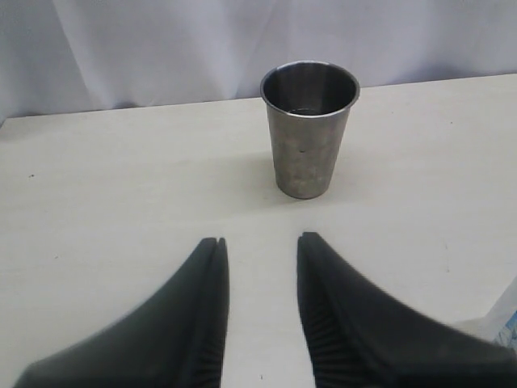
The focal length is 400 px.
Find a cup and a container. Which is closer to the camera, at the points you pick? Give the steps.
Cup: at (309, 129), depth: about 34.4 cm
Container: at (505, 320), depth: about 28.3 cm
Comparison: 28.3 < 34.4
Answer: container
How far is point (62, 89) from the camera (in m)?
0.550
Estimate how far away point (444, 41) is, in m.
0.559
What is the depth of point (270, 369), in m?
0.312
